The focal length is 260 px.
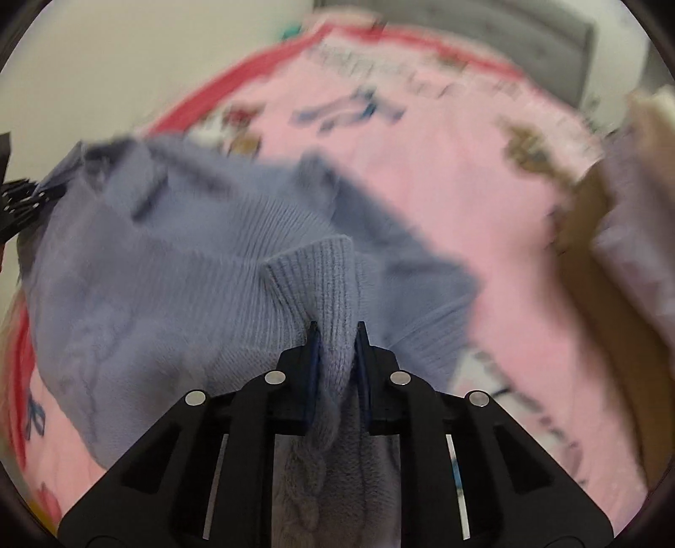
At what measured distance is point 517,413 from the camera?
0.147 m

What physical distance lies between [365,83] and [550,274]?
470mm

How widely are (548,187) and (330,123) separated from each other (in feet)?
1.140

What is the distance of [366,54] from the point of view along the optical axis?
57.5 centimetres

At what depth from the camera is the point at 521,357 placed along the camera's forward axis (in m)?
0.172

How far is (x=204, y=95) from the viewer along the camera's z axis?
41.3cm

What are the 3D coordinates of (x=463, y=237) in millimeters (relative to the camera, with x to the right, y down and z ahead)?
(124, -31, 232)

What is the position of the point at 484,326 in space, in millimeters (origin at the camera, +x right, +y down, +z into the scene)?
(124, 48, 187)

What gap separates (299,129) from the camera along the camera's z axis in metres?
0.318

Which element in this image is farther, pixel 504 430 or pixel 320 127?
pixel 320 127

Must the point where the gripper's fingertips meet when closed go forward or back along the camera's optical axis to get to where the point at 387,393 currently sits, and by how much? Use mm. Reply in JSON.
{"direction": "back", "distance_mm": 57}

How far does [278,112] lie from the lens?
348mm

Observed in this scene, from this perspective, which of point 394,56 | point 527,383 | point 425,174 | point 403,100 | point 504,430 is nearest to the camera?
point 504,430

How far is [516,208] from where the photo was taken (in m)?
0.258

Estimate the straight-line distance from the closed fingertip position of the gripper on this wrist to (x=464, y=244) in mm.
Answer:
169

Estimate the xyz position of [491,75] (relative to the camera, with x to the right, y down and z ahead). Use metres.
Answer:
(0.526, -0.655, 0.571)

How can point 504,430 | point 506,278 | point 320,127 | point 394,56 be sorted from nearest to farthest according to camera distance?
1. point 504,430
2. point 506,278
3. point 320,127
4. point 394,56

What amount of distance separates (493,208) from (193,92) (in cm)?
64.2

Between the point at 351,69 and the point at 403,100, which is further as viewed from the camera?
the point at 351,69

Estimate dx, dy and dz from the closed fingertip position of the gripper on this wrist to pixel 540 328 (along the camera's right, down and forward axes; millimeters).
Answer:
(191, 19, 54)

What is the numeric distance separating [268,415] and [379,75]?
2.071ft

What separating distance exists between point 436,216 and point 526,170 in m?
0.227

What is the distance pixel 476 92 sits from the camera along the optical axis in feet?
1.520

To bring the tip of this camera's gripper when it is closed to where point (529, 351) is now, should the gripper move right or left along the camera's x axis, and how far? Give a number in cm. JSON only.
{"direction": "right", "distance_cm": 16.9}

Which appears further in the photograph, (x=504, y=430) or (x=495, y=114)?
(x=495, y=114)

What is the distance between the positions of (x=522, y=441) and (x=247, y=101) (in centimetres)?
52.7

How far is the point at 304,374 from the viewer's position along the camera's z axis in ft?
0.264
